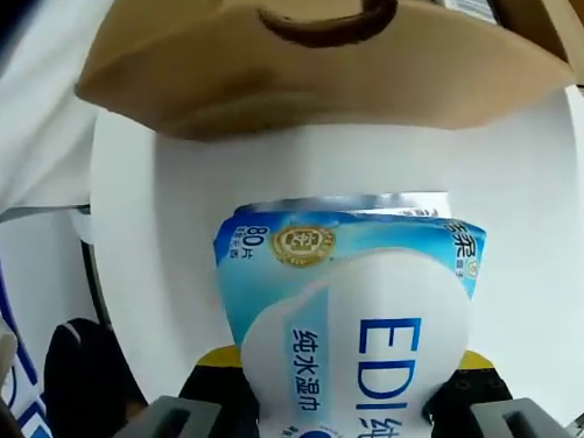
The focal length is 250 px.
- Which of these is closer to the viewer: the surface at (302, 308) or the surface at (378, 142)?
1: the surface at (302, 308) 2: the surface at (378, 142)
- 1: the surface at (302, 308)
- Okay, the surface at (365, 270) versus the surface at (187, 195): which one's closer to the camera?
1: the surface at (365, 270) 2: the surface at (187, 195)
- 1: the surface at (365, 270)
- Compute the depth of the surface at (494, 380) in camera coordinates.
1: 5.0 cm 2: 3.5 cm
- 1: 5.0 cm
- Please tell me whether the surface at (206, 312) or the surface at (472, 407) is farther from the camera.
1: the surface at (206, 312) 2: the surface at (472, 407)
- 1: the surface at (206, 312)
